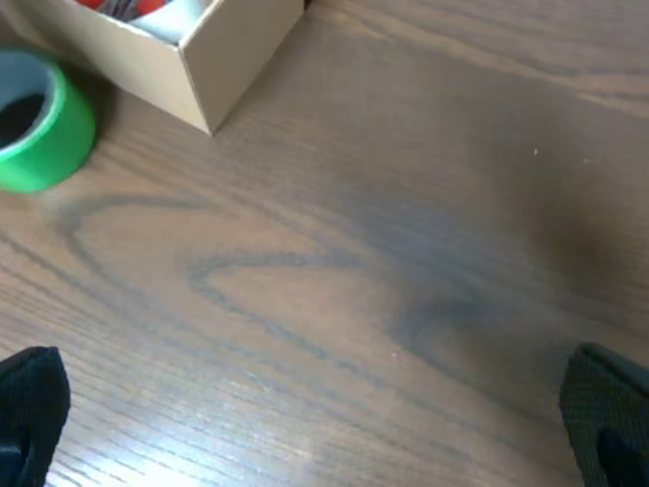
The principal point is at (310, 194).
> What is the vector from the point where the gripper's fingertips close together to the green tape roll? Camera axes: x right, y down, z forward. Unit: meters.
(-0.177, -0.067, 0.222)
